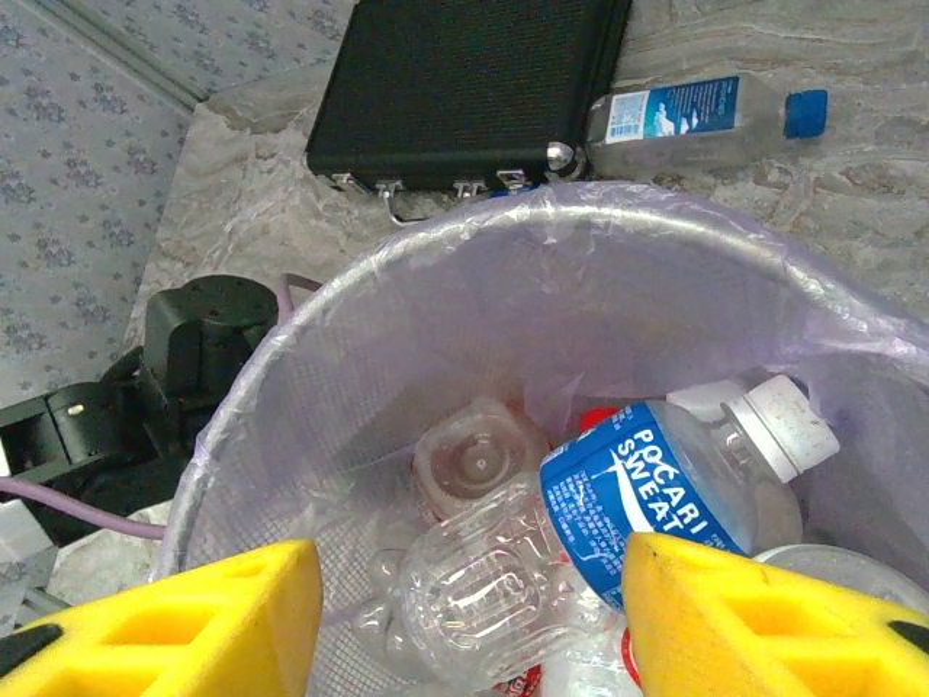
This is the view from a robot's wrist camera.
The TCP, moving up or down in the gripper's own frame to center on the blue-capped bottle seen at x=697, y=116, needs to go 5.1 centimeters up.
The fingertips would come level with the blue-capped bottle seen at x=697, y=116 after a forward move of 35.7 centimeters.
